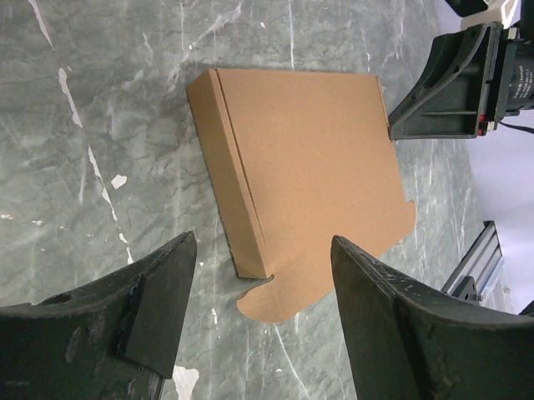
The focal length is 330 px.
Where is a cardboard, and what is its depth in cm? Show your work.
Location: (297, 147)
Edges: (282, 70), (333, 288)
Apparent size = √((333 - 282)² + (288 - 70)²) = 224 px
Actual size ≈ 15.9 cm
Depth = focal length × actual size / apparent size = 330 × 15.9 / 224 = 23.4 cm
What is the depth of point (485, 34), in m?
0.29
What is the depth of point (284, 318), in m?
0.20
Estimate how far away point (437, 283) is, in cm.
43.8
